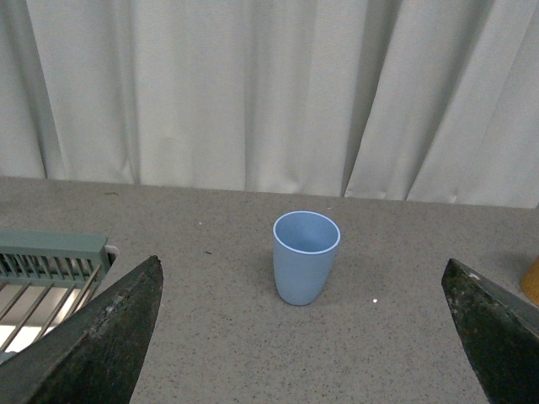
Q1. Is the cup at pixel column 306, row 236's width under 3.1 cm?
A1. no

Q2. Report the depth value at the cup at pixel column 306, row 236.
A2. Depth: 43.9 cm.

